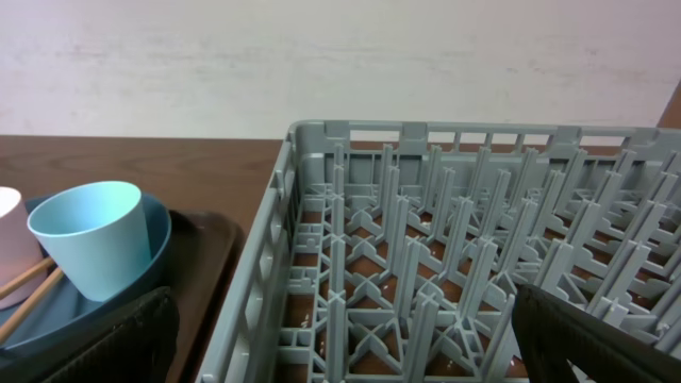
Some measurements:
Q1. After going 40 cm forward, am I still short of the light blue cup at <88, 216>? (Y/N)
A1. N.

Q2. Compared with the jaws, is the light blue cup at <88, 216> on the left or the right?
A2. Left.

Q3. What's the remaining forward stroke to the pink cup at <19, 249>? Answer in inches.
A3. 6.2 in.

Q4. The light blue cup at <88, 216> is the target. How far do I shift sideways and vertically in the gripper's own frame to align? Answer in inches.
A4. 8.6 in left and 2.9 in down.

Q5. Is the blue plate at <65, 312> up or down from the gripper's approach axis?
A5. Down.

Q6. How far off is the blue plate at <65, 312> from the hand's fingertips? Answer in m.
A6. 0.303 m.

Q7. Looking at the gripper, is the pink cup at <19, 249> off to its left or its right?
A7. Left.

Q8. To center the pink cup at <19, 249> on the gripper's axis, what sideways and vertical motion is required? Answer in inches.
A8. 10.1 in left and 3.4 in down.

